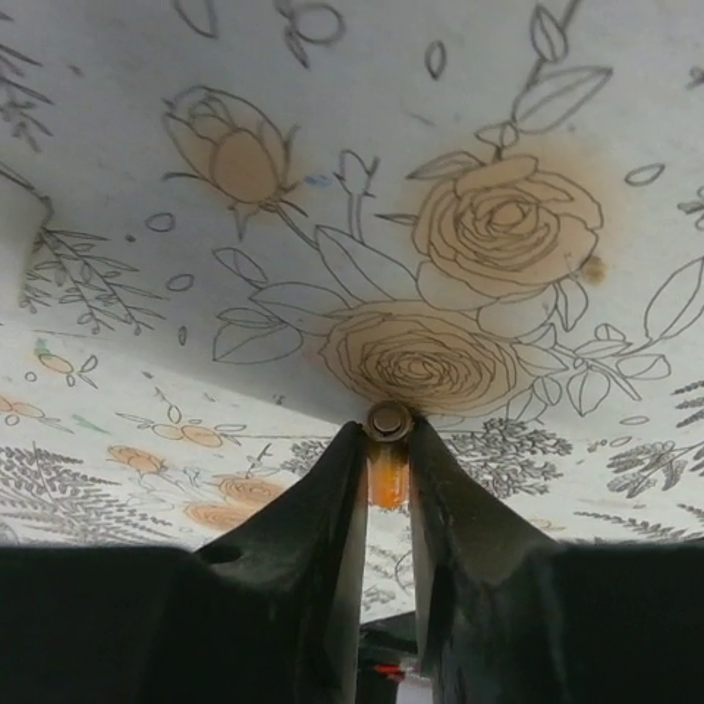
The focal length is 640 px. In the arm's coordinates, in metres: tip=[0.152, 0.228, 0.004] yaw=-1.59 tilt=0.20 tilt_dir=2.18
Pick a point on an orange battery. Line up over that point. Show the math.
Orange battery: pixel (387, 480)
Where the gripper would land: (391, 426)
Offset right in the image ≈ 0.000 m
Offset up in the image ≈ -0.006 m
Image right, in the arm's axes = (cos(yaw), sin(yaw)) = (cos(-1.59), sin(-1.59)) = (-0.019, -1.000)
Image up, in the arm's axes = (-sin(yaw), cos(yaw)) = (1.000, -0.019)
Move = offset right * image right + offset up * image up = 0.000 * (-0.019, -1.000) + (-0.006) * (1.000, -0.019) = (-0.006, 0.000) m
Goal = tip + move = (0.152, 0.228) + (-0.006, 0.000) = (0.146, 0.228) m
Distance to move = sqrt((-0.006)^2 + 0.000^2) = 0.006 m
Already lined up (within 0.02 m)? 0.006 < 0.02, so yes
